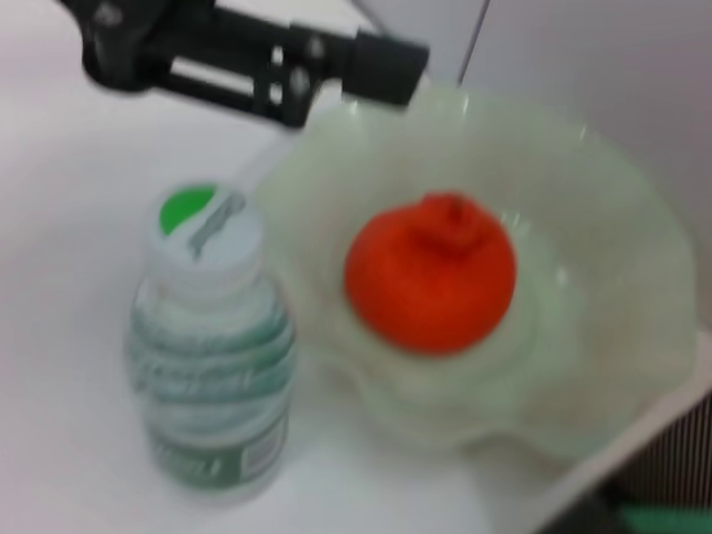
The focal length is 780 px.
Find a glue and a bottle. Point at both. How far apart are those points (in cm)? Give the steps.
Glue: at (708, 525), depth: about 31.8 cm
Bottle: at (210, 376), depth: about 24.6 cm
Difference across the image: about 19.6 cm
Depth difference = 31.8 - 24.6 = 7.2 cm
Total distance = sqrt(difference across the image^2 + depth difference^2) = sqrt(19.6^2 + 7.2^2) = 20.9 cm
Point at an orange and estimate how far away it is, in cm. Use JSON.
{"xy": [432, 272], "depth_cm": 36.8}
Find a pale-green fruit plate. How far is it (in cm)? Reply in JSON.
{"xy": [605, 232], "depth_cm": 42.2}
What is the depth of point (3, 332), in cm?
37.4
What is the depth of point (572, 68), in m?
0.414
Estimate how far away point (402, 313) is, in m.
0.371
